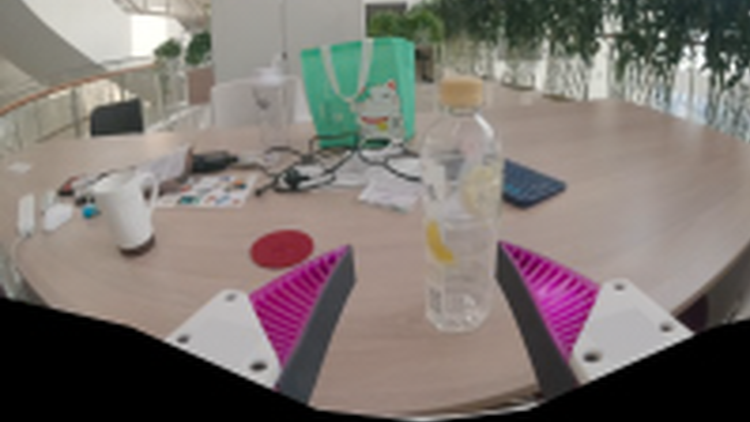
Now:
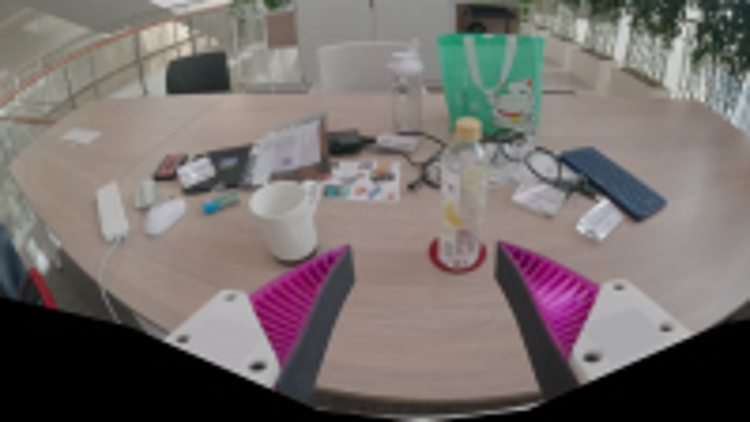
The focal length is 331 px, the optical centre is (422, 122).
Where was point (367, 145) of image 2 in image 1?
[232, 162]
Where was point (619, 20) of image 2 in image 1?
[537, 49]
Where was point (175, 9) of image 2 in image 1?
[107, 65]
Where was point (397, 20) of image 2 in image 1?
hidden
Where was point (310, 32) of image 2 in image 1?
[228, 87]
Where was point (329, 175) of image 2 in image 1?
[189, 187]
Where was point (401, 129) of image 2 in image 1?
[268, 147]
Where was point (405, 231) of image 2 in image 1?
[235, 231]
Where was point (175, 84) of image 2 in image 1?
[96, 128]
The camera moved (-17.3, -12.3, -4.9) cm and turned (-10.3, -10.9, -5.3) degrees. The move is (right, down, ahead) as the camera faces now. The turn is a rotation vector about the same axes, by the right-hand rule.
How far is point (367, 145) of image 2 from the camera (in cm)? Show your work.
In image 1: (232, 162)
Lens distortion: too large to triangulate
Depth ≈ 80.7 cm
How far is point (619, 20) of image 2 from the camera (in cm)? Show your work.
In image 1: (537, 49)
Lens distortion: too large to triangulate
Depth ≈ 302.0 cm
